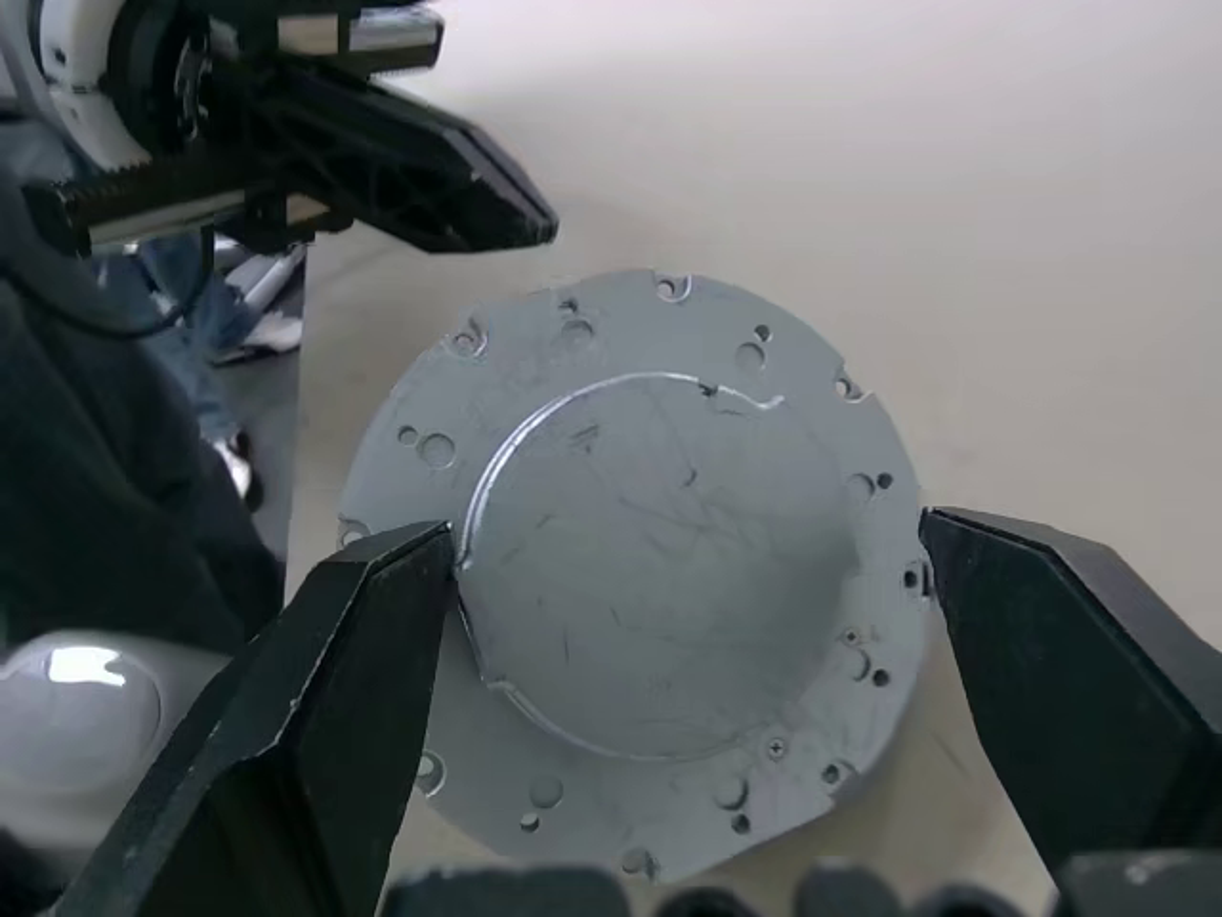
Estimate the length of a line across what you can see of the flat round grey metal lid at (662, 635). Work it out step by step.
True size ~ 8.5 cm
Edge pixels: (563, 285), (726, 861)
Apparent size = sqrt((726 - 563)**2 + (861 - 285)**2) = 599 px
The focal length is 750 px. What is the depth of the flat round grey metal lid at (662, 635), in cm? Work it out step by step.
Distance from the camera = focal length * true size / apparent size = 750 * 8.5 / 599 = 10.6 cm
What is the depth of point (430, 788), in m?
0.10
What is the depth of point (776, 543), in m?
0.11
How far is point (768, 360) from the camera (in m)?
0.11
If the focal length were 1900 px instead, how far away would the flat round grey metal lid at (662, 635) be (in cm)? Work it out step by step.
Distance from the camera = focal length * true size / apparent size = 1900 * 8.5 / 599 = 27.0 cm
